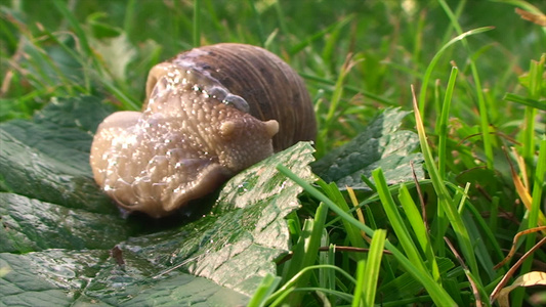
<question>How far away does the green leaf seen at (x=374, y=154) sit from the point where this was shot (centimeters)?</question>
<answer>23.6 centimeters</answer>
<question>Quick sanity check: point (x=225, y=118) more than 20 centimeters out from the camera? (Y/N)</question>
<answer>Y</answer>
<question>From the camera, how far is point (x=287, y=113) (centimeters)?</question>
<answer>26.1 centimeters</answer>
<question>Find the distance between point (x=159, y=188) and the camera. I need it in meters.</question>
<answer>0.248 meters</answer>
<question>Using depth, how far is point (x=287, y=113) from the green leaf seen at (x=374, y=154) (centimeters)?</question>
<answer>3.5 centimeters</answer>
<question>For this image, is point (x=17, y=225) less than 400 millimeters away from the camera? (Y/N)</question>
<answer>Y</answer>
